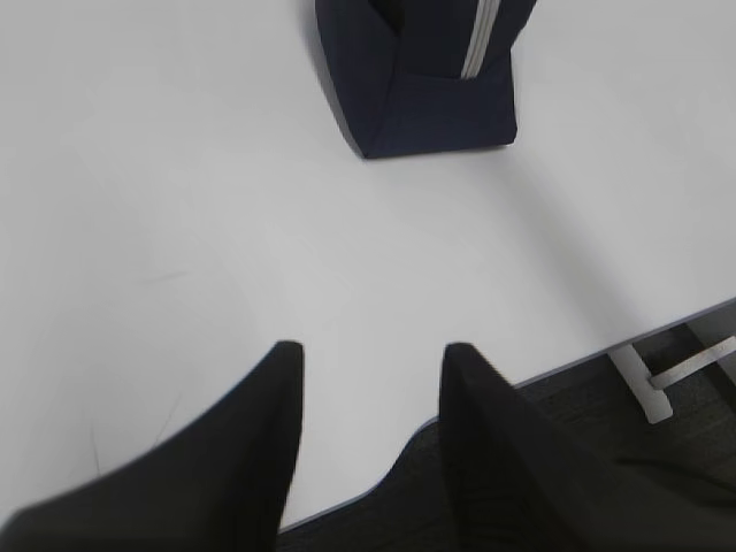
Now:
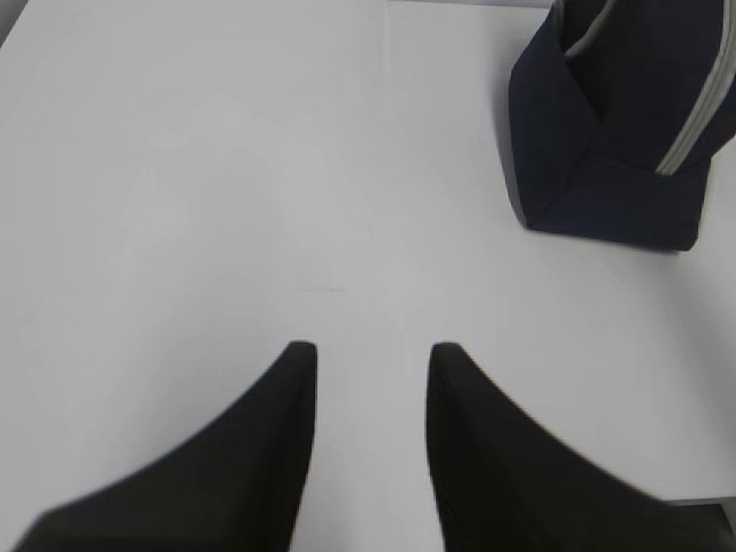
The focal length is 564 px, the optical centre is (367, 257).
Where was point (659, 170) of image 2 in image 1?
[464, 74]
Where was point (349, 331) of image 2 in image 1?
[208, 312]
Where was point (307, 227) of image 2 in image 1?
[135, 214]
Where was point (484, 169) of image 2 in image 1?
[309, 107]
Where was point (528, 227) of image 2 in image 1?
[364, 157]
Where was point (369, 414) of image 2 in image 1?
hidden
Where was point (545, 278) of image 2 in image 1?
[391, 204]
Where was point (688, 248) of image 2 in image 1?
[512, 140]
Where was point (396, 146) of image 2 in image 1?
[211, 104]
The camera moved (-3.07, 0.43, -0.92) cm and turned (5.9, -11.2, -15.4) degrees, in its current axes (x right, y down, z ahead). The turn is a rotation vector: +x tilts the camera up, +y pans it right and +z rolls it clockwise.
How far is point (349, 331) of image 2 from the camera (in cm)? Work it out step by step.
Match in image 1: (208, 312)
Lens distortion: small
Without the rotation = (208, 312) rotated by (-5.9, 11.2, 15.4) degrees = (304, 339)
Shift in x = 304 − 349 = -45 px
Pixels from centre = 304 − 367 = -63 px
Depth = (focal length × move right − pixels from centre × move ahead) ÷ shift = (564 × (-3.07) − (-63) × (-0.92)) ÷ (-45) = (-1731.48 − 57.96) ÷ (-45) = -1789.44 ÷ (-45) = 39.8 cm
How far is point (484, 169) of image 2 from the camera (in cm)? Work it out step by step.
Match in image 1: (309, 107)
Lens distortion: small
Without the rotation = (309, 107) rotated by (-5.9, 11.2, 15.4) degrees = (452, 171)
Shift in x = 452 − 484 = -32 px
Pixels from centre = 452 − 367 = 85 px
Depth = (focal length × move right − pixels from centre × move ahead) ÷ shift = (564 × (-3.07) − 85 × (-0.92)) ÷ (-32) = (-1731.48 − (-78.2)) ÷ (-32) = -1653.28 ÷ (-32) = 51.7 cm
